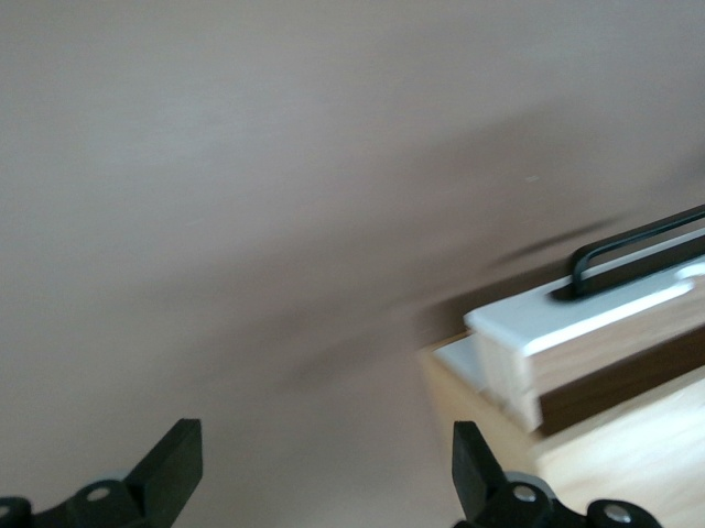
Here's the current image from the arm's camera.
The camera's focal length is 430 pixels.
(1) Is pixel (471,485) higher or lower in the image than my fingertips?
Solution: lower
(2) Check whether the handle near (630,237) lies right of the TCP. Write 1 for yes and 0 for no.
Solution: 1
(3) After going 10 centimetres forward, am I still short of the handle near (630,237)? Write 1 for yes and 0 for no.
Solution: 1
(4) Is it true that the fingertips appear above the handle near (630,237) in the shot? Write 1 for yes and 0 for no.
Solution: 0
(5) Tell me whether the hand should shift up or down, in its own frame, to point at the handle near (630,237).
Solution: up
